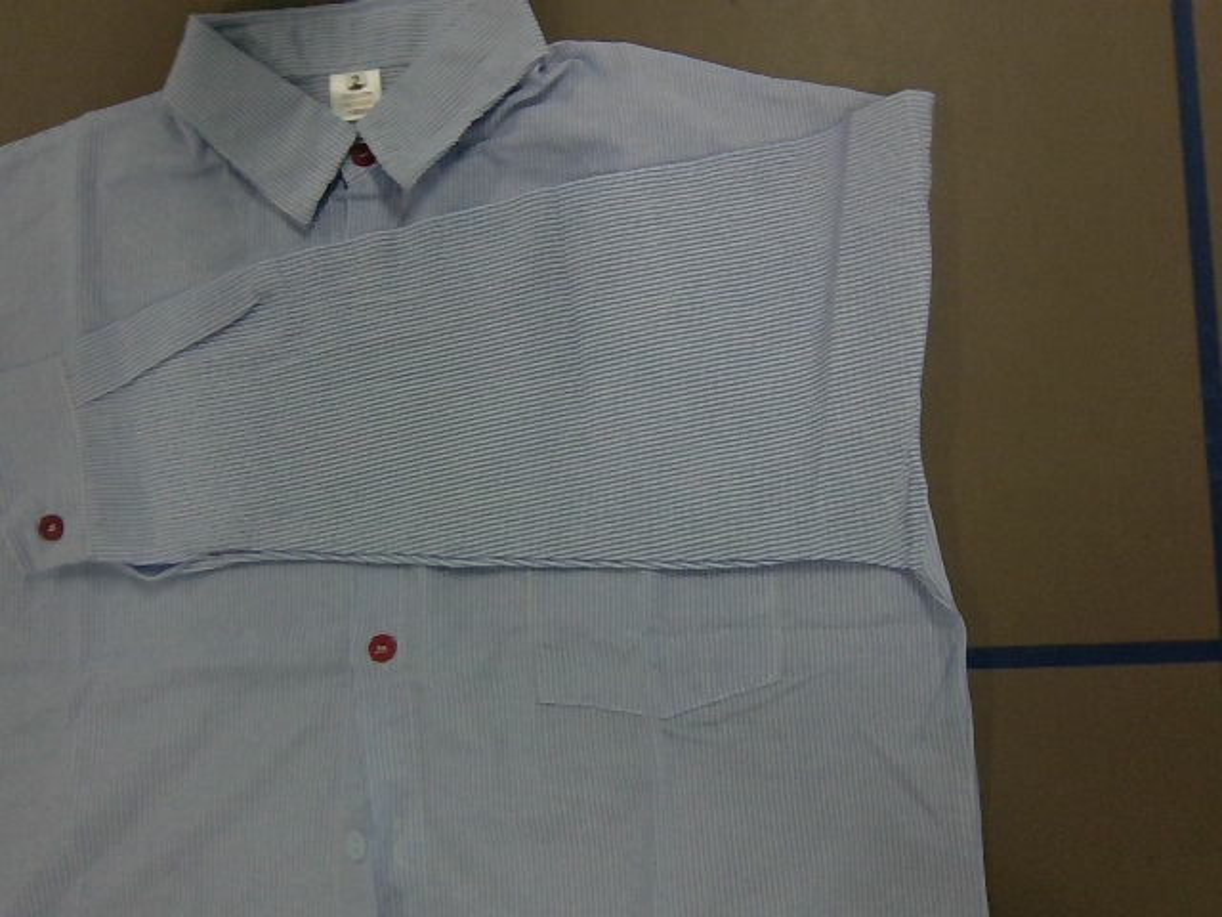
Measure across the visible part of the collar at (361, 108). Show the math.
Real size ≈ 15.3 cm
Edges: (192, 124), (500, 96)
Apparent size = √((500 - 192)² + (124 - 96)²) = 309 px
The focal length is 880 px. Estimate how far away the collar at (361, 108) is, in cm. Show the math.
Depth = focal length × real size / apparent size = 880 × 15.3 / 309 = 43.6 cm
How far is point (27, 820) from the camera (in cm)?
41.6
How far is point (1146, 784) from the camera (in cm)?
39.0
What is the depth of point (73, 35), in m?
0.455
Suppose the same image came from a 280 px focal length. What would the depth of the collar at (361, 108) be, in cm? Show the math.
Depth = focal length × real size / apparent size = 280 × 15.3 / 309 = 13.9 cm
